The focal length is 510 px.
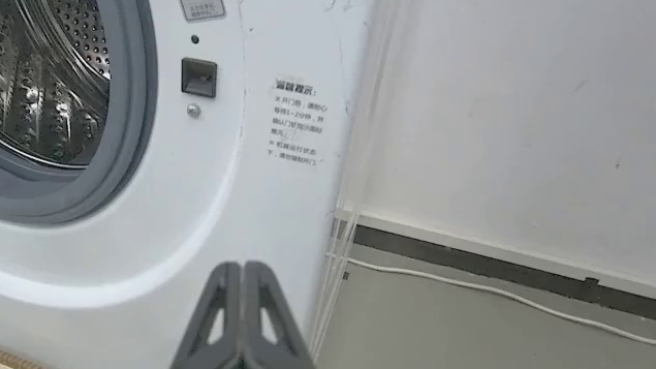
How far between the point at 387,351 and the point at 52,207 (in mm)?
548

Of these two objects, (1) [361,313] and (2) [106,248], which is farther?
(1) [361,313]

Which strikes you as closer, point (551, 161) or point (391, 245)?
point (551, 161)

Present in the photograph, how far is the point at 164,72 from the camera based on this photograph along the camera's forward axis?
315 millimetres

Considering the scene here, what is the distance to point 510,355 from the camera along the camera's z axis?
80.0 cm

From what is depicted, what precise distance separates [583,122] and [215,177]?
63.1 centimetres

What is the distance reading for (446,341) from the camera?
2.640 feet

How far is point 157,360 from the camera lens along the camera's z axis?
1.397 ft

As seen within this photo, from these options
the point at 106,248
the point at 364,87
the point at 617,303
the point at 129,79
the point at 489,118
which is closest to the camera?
the point at 364,87

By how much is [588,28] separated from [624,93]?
10.4cm

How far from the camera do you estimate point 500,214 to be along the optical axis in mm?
885

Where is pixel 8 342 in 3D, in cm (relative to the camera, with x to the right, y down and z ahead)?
(-34.6, 17.0, 48.2)

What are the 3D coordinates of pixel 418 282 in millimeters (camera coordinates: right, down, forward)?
(154, 172, 909)

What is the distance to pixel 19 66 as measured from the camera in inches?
19.81

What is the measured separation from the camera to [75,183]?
37.1 cm

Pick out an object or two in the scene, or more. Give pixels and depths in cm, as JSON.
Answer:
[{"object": "washing machine", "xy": [232, 189], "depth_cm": 31.9}]

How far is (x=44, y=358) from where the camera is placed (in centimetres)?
47.7

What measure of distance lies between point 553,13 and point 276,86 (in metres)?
0.580
